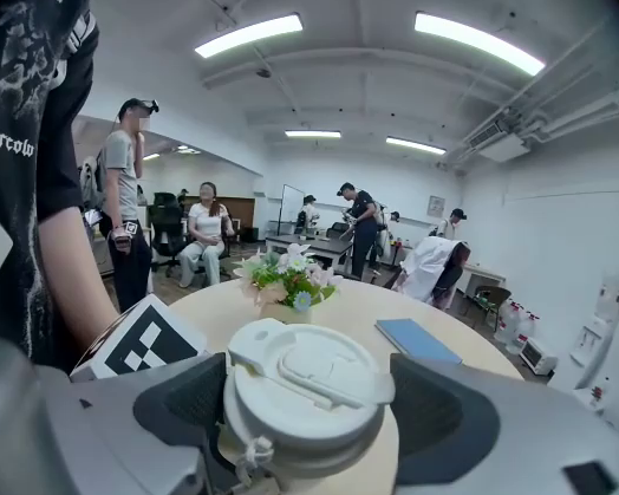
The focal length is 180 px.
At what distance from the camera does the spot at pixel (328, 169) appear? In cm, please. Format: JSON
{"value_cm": 503.8}
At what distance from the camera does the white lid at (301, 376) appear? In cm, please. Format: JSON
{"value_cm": 6.5}
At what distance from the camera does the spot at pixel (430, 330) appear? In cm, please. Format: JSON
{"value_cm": 47.1}
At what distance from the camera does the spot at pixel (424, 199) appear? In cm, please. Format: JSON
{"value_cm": 436.6}
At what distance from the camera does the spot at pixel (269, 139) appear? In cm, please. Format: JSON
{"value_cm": 521.8}
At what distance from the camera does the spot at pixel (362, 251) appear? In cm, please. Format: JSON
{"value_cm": 212.6}
